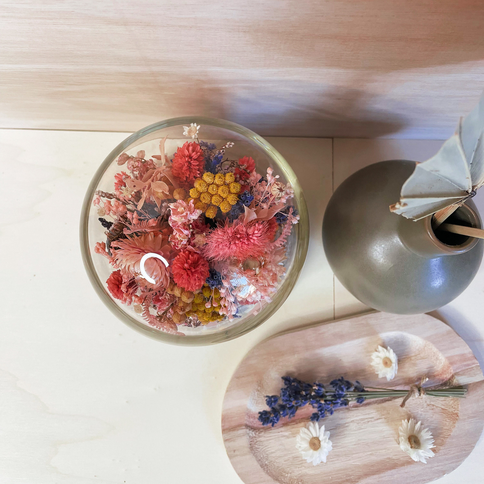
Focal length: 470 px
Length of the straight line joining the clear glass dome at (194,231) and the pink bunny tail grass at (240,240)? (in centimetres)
2.4

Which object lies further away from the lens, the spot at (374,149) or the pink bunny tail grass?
spot at (374,149)

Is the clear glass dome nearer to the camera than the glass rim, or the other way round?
clear glass dome

